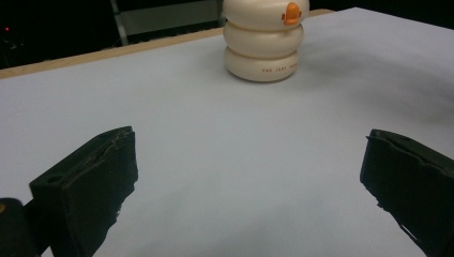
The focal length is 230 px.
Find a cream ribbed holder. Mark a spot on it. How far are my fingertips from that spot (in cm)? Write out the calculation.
Where the fingertips would meet: at (246, 144), depth: about 11.4 cm
Cream ribbed holder: at (263, 31), depth: about 26.2 cm
Ahead = object depth - fingertip depth = 26.2 - 11.4 = 14.8 cm
Right of the fingertips: about 3.2 cm
Down from the fingertips: about -11.7 cm
Straight-line distance = sqrt(ahead^2 + right^2 + down^2) = sqrt(14.8^2 + 3.2^2 + (-11.7)^2) = 19.1 cm
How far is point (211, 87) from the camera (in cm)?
29.6
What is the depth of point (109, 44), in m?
1.560
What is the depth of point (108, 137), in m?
0.078
